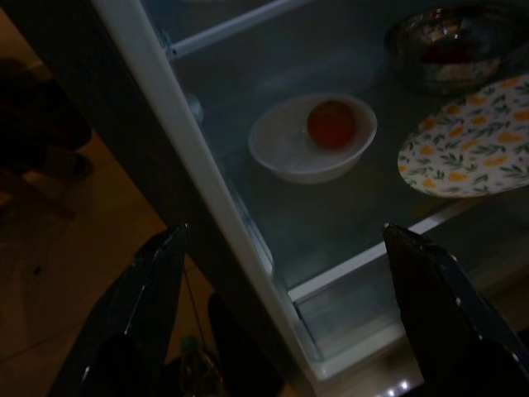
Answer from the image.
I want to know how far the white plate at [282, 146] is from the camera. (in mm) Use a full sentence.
Along the camera's viewing axis, the white plate at [282, 146] is 449mm out.

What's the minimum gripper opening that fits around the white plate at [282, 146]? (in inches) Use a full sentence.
The white plate at [282, 146] has a width of 6.0in.

